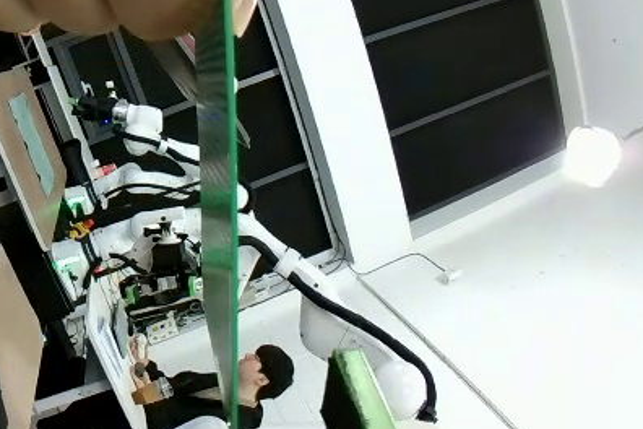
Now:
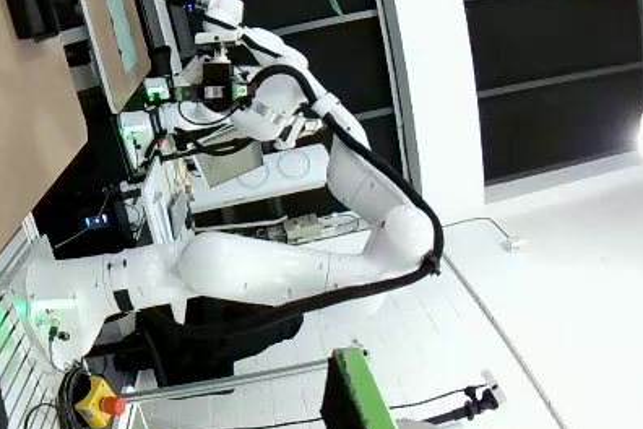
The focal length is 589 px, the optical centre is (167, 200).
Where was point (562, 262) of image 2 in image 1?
[501, 285]
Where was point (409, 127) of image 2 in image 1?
[327, 179]
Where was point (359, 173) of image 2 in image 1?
[336, 330]
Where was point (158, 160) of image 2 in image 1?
[93, 279]
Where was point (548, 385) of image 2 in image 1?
[513, 413]
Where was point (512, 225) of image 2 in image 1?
[444, 256]
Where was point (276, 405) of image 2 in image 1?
out of view
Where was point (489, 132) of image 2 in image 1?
[406, 168]
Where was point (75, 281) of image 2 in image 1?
out of view
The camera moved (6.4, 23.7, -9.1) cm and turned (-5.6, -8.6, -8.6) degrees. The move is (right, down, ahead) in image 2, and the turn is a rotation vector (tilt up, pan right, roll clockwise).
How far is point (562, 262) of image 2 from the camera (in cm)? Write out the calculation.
Same point in image 1: (501, 285)
Lens distortion: too large to triangulate
Depth by eye ~ 377.1 cm
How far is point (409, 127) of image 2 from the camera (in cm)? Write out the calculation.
Same point in image 1: (327, 179)
Lens distortion: too large to triangulate
Depth by eye ~ 473.7 cm
